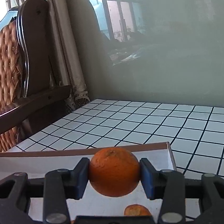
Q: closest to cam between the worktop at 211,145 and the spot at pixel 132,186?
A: spot at pixel 132,186
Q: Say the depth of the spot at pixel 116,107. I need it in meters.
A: 0.545
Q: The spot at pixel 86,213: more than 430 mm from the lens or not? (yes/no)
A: no
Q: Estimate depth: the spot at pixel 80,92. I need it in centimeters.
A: 68.1
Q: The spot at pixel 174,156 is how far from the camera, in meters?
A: 0.293
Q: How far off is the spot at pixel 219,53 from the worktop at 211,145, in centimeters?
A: 23.7
